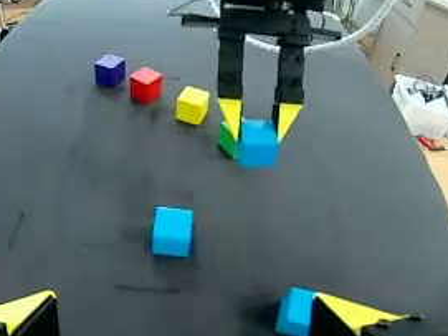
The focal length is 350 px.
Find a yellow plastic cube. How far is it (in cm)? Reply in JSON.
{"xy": [194, 101], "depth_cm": 39.4}
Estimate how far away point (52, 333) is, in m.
0.098
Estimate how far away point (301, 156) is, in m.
0.393
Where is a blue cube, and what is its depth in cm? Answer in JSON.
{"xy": [172, 229], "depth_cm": 28.1}
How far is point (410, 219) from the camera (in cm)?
33.9
